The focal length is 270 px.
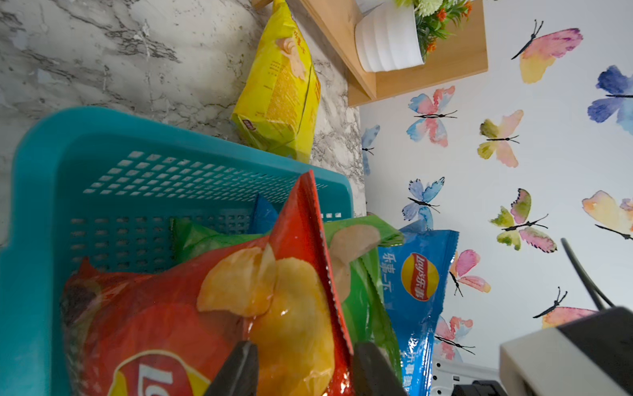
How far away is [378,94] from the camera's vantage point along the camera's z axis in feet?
2.19

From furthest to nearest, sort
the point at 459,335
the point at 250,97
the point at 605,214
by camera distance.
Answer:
the point at 459,335
the point at 605,214
the point at 250,97

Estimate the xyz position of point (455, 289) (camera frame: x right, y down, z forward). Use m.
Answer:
(0.357, 0.221, 0.716)

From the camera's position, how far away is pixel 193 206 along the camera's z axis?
0.905ft

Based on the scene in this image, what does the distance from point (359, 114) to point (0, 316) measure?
2.746 ft

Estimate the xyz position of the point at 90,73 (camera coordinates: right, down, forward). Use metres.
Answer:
(-0.183, -0.094, 0.212)

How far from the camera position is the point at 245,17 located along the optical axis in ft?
1.24

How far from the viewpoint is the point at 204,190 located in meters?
0.25

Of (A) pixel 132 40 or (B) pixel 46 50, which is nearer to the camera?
(B) pixel 46 50

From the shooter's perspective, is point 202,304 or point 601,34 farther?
point 601,34

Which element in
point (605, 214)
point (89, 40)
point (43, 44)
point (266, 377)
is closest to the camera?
point (266, 377)

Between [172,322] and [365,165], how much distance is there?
30.16 inches

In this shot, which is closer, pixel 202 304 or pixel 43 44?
pixel 202 304

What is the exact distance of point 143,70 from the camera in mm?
249

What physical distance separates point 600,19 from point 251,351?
87.6cm

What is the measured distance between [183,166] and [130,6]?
0.566ft

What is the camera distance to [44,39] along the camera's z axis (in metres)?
0.19

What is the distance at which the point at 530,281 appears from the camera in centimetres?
64.1

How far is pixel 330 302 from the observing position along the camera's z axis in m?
0.10

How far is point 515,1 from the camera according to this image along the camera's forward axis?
0.66 meters

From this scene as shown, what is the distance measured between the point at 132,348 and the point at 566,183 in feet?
2.62

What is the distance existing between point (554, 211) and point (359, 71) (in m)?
0.52

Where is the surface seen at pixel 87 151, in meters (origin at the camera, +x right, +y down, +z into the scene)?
(-0.118, -0.022, 0.134)
